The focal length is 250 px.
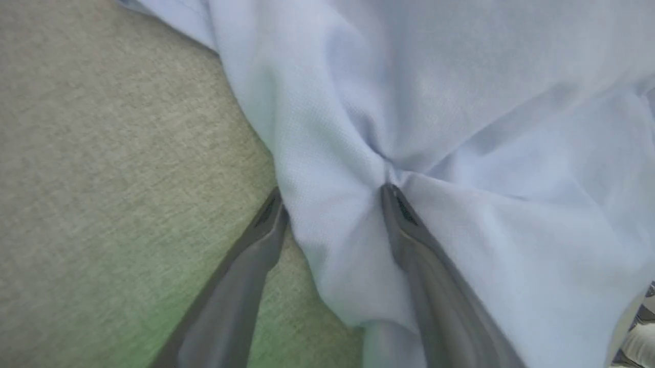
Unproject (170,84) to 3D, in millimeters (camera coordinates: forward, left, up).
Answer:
(88, 56, 32)

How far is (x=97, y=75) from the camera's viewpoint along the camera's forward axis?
3.13 inches

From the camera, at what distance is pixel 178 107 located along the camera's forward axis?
0.286ft

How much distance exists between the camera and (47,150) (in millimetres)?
71

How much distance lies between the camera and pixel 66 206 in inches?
2.80

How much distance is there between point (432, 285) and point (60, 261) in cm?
10.7

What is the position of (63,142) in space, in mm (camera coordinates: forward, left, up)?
(73, 81, 10)

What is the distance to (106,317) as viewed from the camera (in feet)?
0.236

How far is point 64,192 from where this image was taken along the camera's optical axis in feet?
0.234

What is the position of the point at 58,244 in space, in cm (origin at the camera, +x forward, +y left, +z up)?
(6.9, 7.9, -2.1)

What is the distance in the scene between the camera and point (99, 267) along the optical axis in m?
0.073

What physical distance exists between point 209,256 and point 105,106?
0.197 ft

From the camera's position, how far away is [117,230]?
7.5 cm

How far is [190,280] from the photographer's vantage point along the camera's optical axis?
79 mm

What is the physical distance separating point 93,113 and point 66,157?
0.052 ft

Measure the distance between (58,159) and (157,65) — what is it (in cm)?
4.3
